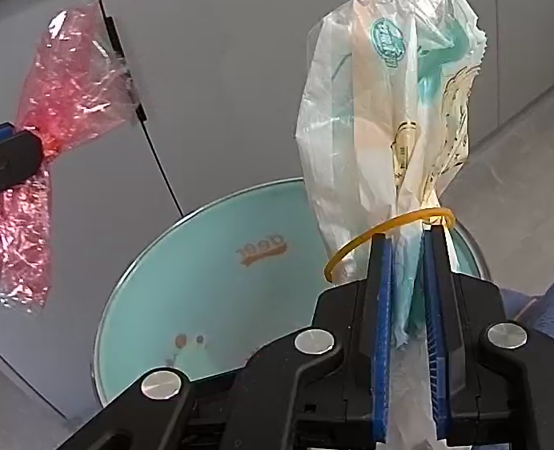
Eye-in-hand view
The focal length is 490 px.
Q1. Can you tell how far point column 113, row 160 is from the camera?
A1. 66.0 centimeters.

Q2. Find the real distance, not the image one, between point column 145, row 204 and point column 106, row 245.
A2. 8.8 centimeters.

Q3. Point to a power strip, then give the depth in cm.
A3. I don't see a power strip.

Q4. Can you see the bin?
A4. Yes.

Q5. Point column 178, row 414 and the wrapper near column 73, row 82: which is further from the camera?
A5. The wrapper near column 73, row 82.

